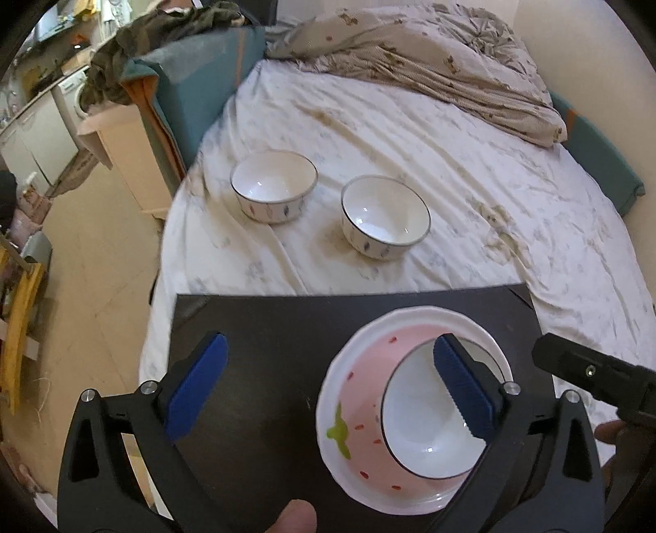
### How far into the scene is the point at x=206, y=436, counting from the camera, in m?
0.181

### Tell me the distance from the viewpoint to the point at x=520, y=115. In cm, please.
58.5

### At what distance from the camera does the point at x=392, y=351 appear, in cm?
22.3

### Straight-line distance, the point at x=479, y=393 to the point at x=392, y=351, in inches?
6.4

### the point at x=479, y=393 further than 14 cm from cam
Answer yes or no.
no

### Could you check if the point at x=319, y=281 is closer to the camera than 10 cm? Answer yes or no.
no

